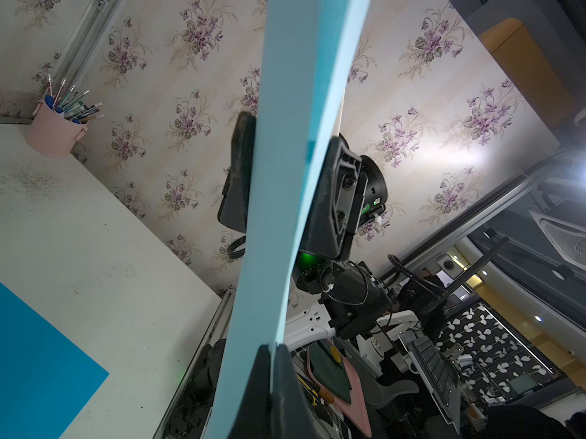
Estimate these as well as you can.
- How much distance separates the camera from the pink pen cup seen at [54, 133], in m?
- Around 0.57 m.
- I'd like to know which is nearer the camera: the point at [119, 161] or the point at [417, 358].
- Pretty sure it's the point at [417, 358].
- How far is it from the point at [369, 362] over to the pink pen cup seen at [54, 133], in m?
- Best guess: 1.51 m.
